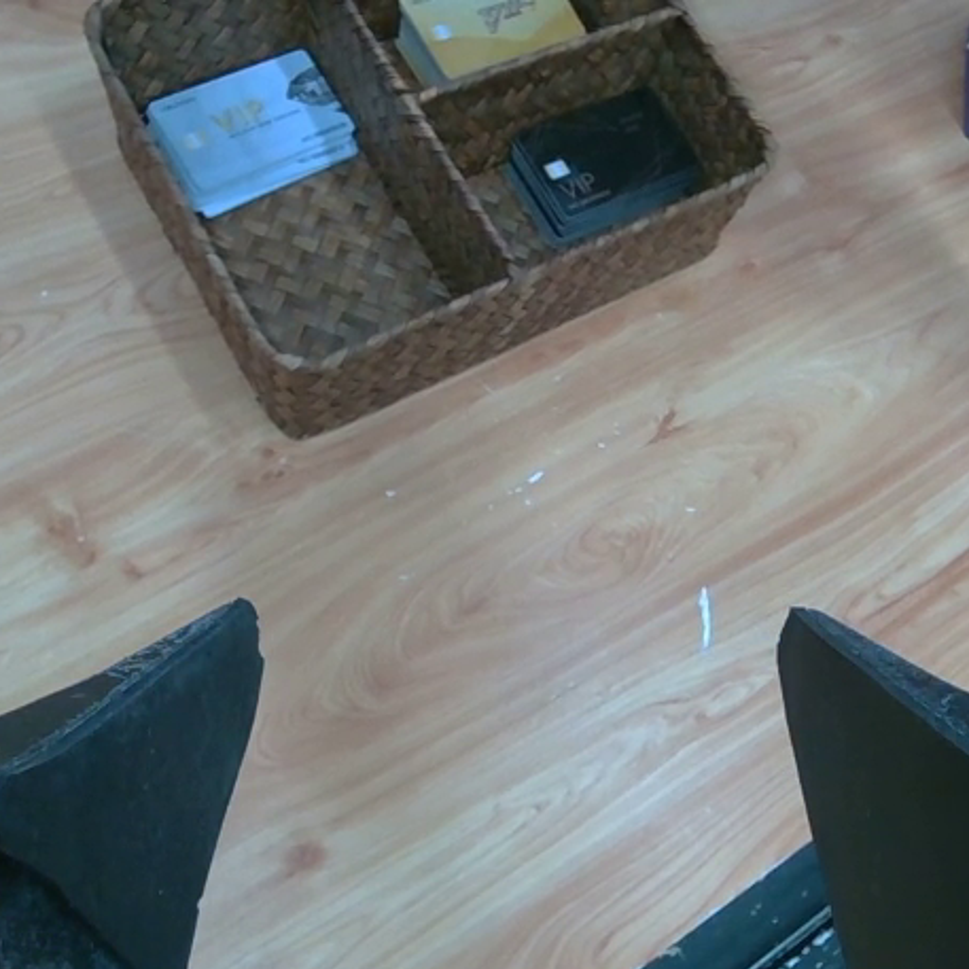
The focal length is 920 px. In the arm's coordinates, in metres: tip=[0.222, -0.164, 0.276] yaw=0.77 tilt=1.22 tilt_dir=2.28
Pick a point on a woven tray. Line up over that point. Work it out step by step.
Woven tray: pixel (382, 274)
Where the gripper would land: (413, 749)
Gap right in the image ≈ -0.027 m
Gap up in the image ≈ 0.229 m
Image right, in the arm's axes = (cos(yaw), sin(yaw)) = (cos(0.77), sin(0.77)) = (0.718, 0.696)
Image up, in the arm's axes = (-sin(yaw), cos(yaw)) = (-0.696, 0.718)
Move = gap right × image right + gap up × image up = -0.027 × (0.718, 0.696) + 0.229 × (-0.696, 0.718) = (-0.179, 0.146) m
New position = tip + move = (0.222, -0.164) + (-0.179, 0.146) = (0.043, -0.018) m
Distance to move = √((-0.179)² + 0.146²) = 0.231 m
Lined up before moving (within 0.02 m)? 0.231 ≥ 0.02, so no
